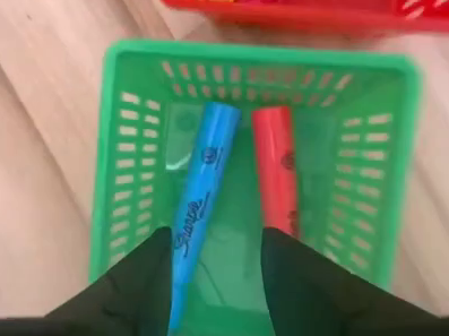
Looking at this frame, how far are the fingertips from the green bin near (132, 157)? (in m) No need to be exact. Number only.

0.07

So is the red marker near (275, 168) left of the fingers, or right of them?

right

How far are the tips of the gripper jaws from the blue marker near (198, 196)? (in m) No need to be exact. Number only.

0.07

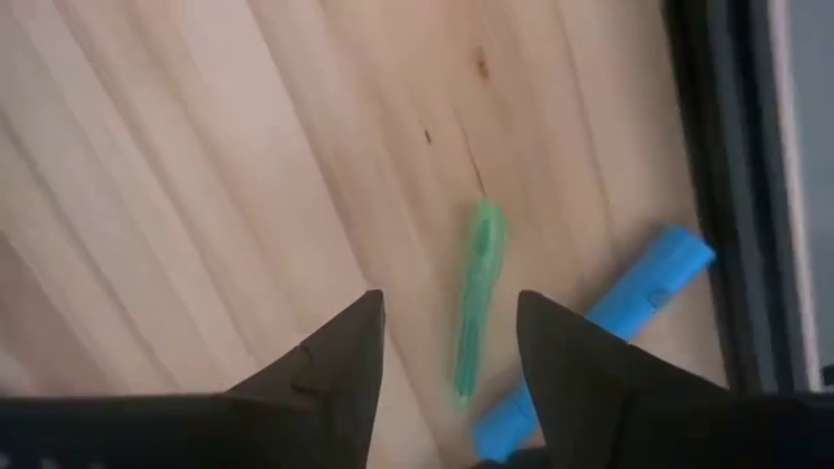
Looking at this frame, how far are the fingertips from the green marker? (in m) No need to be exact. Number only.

0.06

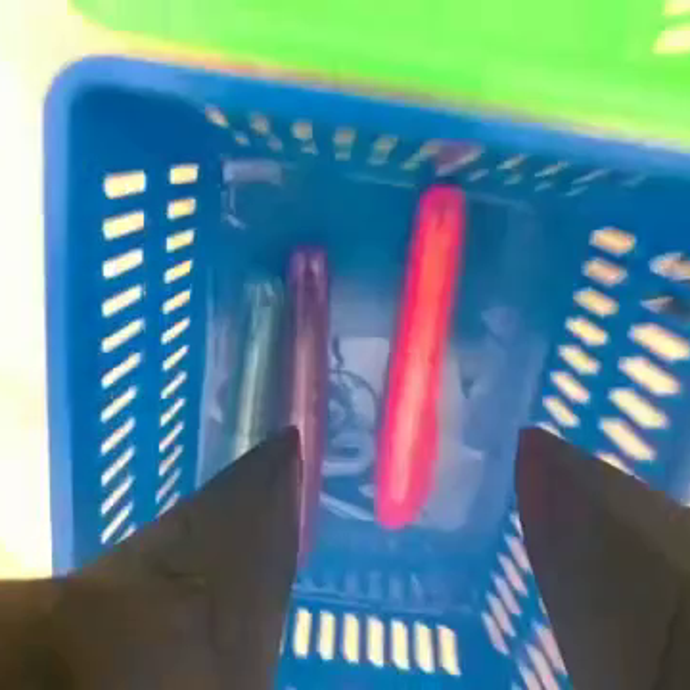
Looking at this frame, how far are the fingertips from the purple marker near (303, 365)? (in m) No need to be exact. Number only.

0.05

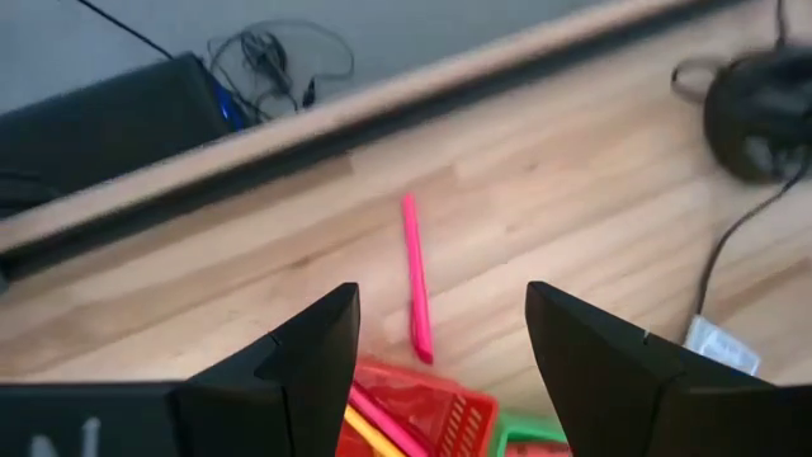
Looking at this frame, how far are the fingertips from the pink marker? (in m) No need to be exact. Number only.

0.22

